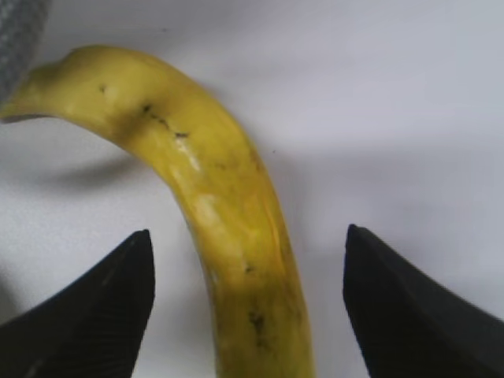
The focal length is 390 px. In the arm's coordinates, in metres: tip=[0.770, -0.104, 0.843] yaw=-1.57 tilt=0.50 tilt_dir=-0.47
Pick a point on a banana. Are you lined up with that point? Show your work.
Banana: pixel (237, 237)
Going straight down, the gripper lands at: (245, 252)
Offset right in the image ≈ -0.002 m
Offset up in the image ≈ 0.004 m
Image right, in the arm's axes = (cos(yaw), sin(yaw)) = (cos(-1.57), sin(-1.57)) = (0.001, -1.000)
Image up, in the arm's axes = (-sin(yaw), cos(yaw)) = (1.000, 0.001)
Move = offset right · image right + offset up · image up = -0.002 · (0.001, -1.000) + 0.004 · (1.000, 0.001) = (0.004, 0.002) m
Goal = tip + move = (0.770, -0.104) + (0.004, 0.002) = (0.774, -0.102) m
Distance to move = √(0.004² + 0.002²) = 0.004 m
Lined up (within 0.02 m)? 0.004 < 0.02, so yes
